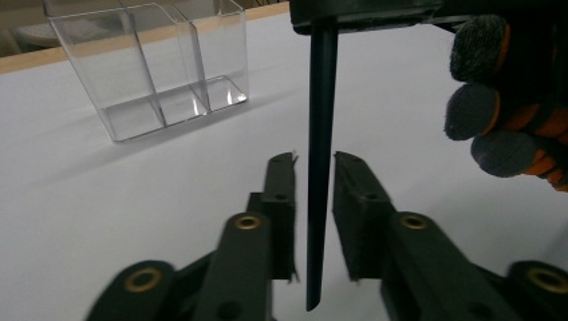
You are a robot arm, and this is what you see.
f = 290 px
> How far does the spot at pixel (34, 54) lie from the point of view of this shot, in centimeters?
about 38.0 cm
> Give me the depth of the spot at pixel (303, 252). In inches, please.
about 7.1 in
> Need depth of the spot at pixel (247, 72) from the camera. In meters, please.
about 0.265 m
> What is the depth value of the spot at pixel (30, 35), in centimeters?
about 143.1 cm
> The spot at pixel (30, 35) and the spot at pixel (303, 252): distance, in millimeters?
about 1904 mm
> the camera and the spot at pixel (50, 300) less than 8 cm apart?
no
